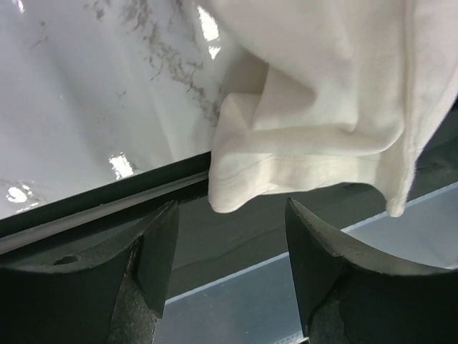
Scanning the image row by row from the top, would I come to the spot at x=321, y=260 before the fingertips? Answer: no
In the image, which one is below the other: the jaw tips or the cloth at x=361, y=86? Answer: the jaw tips
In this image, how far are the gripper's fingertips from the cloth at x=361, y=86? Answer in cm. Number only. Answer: 8.7
